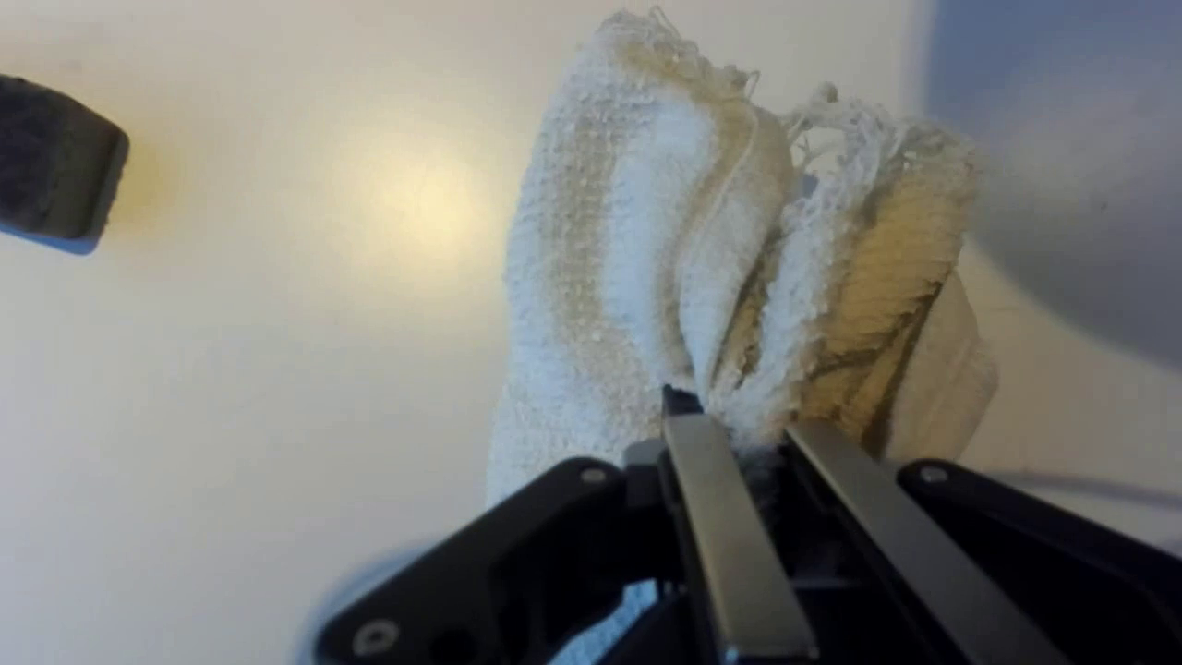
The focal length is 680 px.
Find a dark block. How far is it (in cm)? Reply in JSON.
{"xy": [56, 163], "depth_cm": 25.2}
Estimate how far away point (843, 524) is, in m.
0.105
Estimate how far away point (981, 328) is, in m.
0.272
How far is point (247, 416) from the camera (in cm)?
26.7
